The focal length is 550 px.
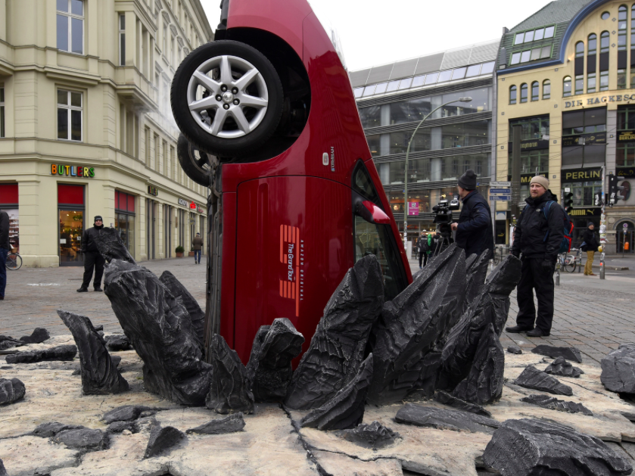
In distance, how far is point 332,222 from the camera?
3.38 meters

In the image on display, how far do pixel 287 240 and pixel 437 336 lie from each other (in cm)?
104

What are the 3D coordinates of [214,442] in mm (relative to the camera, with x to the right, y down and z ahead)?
(-470, 930, 2448)

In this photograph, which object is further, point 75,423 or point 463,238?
point 463,238

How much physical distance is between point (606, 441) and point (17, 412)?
3036mm

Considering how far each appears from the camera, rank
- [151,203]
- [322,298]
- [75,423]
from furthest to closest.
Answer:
[151,203] → [322,298] → [75,423]

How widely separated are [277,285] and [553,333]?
478 centimetres

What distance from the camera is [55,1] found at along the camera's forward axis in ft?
75.2

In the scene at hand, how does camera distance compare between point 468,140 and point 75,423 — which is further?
point 468,140

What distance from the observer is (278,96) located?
3139 millimetres

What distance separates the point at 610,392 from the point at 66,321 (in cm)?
361

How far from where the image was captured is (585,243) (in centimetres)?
2045

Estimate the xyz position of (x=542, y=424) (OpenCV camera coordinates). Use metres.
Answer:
(1.04, 0.87, 2.60)

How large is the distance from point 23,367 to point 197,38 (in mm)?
40113

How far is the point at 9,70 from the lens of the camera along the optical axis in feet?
72.7

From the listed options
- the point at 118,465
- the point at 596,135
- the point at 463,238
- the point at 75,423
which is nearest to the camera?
the point at 118,465

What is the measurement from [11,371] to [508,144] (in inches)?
2103

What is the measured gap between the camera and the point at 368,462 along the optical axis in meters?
2.31

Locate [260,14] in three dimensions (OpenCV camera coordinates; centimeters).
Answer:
(-34, -133, 329)

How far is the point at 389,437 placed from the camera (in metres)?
2.56

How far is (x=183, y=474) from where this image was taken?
211 cm

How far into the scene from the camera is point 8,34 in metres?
22.6

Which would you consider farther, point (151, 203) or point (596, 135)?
point (596, 135)
